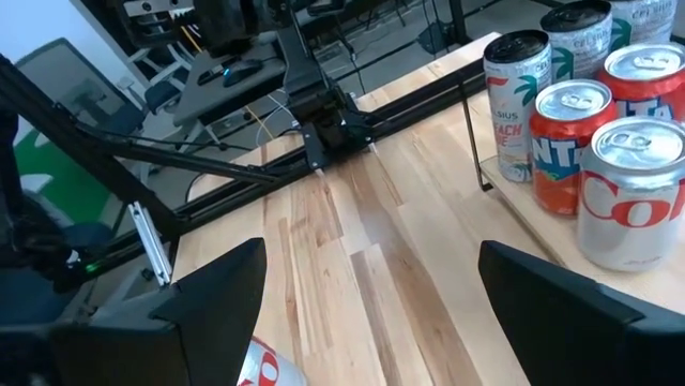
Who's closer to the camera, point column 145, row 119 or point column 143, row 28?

point column 143, row 28

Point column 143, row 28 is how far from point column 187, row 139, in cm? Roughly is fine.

around 281 cm

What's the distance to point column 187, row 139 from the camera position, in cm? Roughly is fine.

around 282 cm

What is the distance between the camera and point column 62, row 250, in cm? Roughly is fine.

around 68 cm

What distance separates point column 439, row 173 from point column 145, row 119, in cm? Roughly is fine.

around 300 cm

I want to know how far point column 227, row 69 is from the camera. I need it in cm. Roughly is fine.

around 105 cm

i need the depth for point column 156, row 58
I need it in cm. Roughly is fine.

around 295 cm

